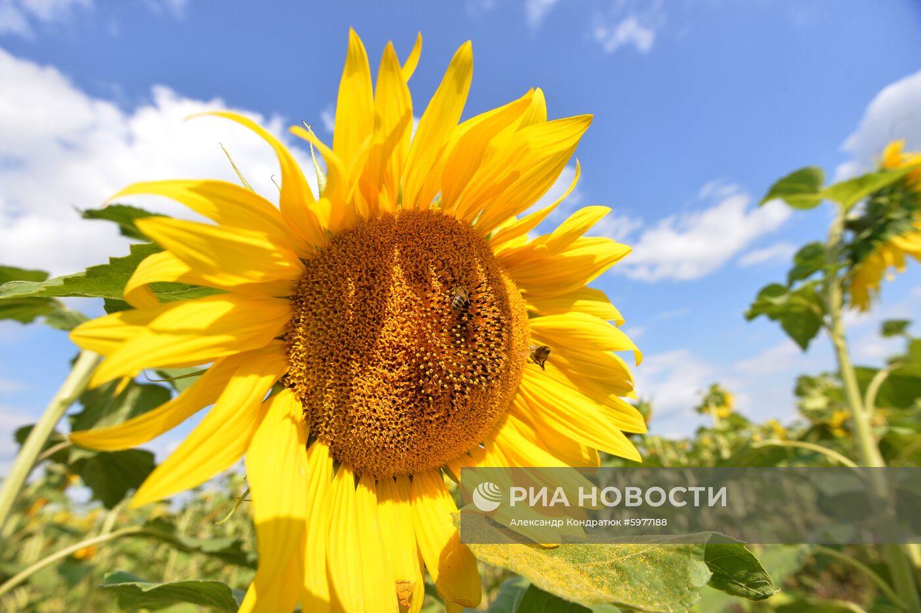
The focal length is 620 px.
Tell me the width of the sunflower center disc in the real world. (in m) Digits only. -> 0.132
Which is closer to where the photo was taken from, the yellow sunflower petal located at (197, 334) or the green stem located at (807, 446)? -> yellow sunflower petal
Camera distance of the sunflower center disc? (in m) Digits only. -> 0.339
longest dimension the yellow sunflower petal located at (197, 334)
(in m) Digits only. -> 0.093
